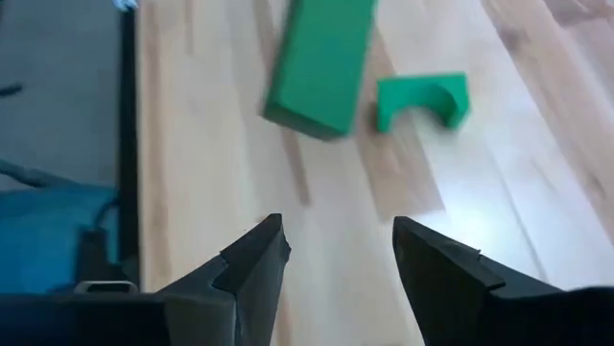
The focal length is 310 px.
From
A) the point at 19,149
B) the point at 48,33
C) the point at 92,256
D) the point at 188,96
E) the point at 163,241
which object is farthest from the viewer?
the point at 48,33

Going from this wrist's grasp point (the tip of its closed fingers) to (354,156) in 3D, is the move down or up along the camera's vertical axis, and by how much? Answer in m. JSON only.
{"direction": "up", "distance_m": 0.033}

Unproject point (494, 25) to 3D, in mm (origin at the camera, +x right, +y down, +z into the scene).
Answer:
(149, -122, 251)

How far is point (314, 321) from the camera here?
0.206m

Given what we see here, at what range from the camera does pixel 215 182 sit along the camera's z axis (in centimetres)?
25.3

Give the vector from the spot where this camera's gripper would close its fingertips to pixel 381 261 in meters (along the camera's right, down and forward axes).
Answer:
(0.036, 0.040, 0.101)

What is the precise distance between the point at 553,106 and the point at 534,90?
1.7cm

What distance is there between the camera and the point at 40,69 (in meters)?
1.468

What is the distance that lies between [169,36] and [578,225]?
379mm

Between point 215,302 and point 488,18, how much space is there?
0.300 meters

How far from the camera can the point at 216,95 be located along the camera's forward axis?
280mm

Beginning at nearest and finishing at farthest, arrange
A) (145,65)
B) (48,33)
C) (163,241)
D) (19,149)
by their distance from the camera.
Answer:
(163,241), (145,65), (19,149), (48,33)

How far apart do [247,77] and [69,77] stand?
1.604 metres

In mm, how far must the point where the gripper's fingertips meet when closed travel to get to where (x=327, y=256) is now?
115

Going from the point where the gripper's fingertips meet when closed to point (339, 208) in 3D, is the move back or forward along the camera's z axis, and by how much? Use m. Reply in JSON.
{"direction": "forward", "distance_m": 0.118}

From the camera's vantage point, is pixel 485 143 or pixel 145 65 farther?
pixel 145 65

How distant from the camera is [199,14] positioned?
317 millimetres

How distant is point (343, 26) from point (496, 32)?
0.740 feet

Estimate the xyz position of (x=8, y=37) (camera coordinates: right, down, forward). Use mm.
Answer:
(-1567, -712, 1587)

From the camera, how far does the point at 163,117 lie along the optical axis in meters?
0.283

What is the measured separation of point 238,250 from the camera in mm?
77

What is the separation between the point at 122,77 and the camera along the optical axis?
12.06 inches

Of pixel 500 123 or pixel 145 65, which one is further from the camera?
pixel 145 65

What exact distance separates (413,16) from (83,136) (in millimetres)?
1460

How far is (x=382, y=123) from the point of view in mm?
229

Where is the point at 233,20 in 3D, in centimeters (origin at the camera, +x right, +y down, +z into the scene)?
(-7.8, -15.3, 30.5)

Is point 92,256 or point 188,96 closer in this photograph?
point 92,256
